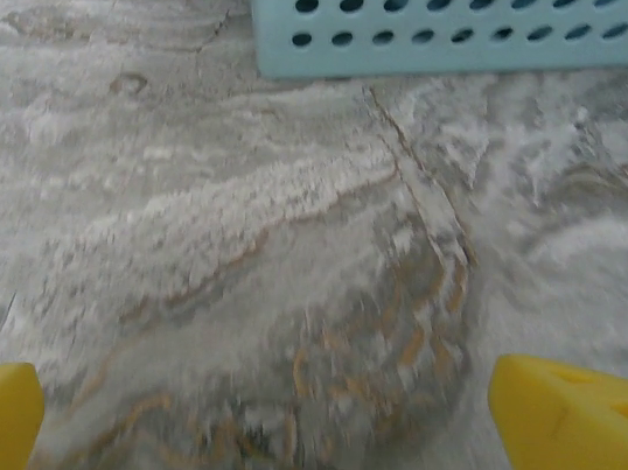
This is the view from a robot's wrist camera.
Input: Determine the left-right offset of the light blue basket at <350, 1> from the fingertips.
Output: right 2.9 centimetres
Input: Teleop check: in the wrist view, should I jog up or down to line up with the light blue basket, and how far?
Output: up 7.0 centimetres
Input: What's the approach-axis offset to the light blue basket from the fingertips?
Output: 9.7 centimetres
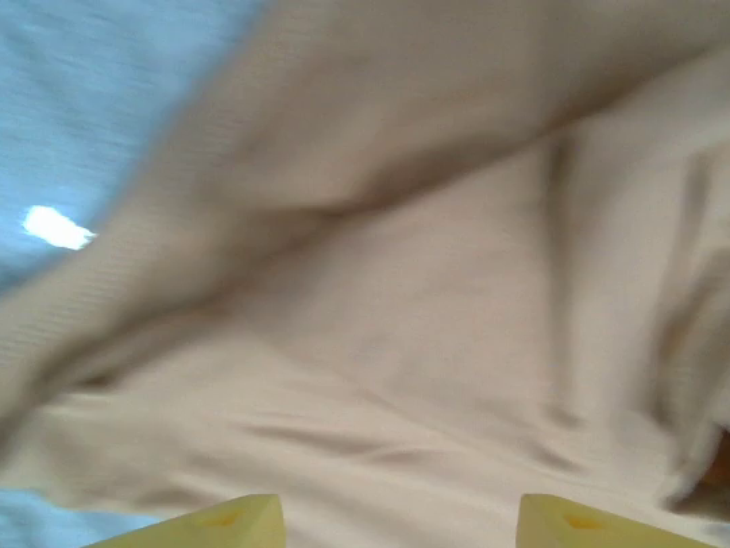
Input: Determine the left-right offset of the tan cloth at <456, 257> from the fingertips.
Output: right 1.5 centimetres
Input: Teleop check: in the wrist view, should I jog up or down to line up with the tan cloth, and how far?
Output: up 2.8 centimetres
Input: What's the approach-axis offset to the tan cloth from the fingertips?
Output: 6.3 centimetres
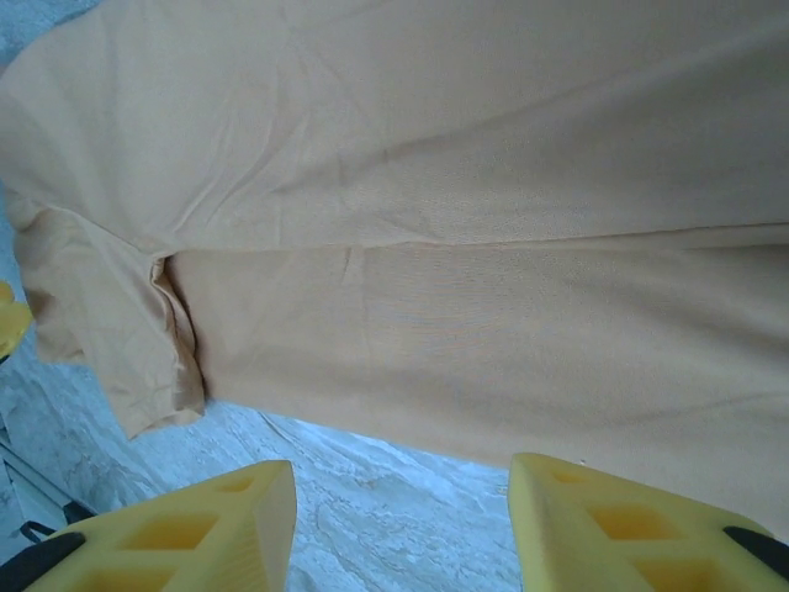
Input: Determine the left-right offset of the fabric at <477, 228> from the fingertips.
Output: right 2.5 centimetres
Input: Teleop check: in the wrist view, should I jog up or down to line up with the fabric at <477, 228>, and how far?
Output: up 2.5 centimetres
Input: What's the approach-axis offset to the fabric at <477, 228> from the fingertips?
Output: 8.0 centimetres
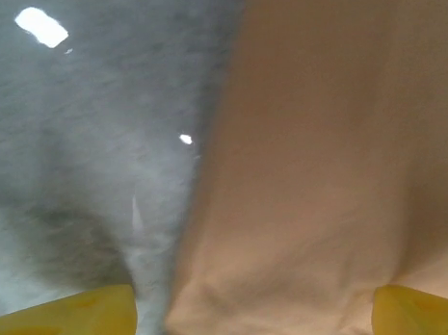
Input: Determine the left-right offset of the cloth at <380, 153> from the fingertips.
Output: right 2.4 centimetres
Input: Teleop check: in the wrist view, should I jog up or down to line up with the cloth, and how far?
Output: up 4.2 centimetres
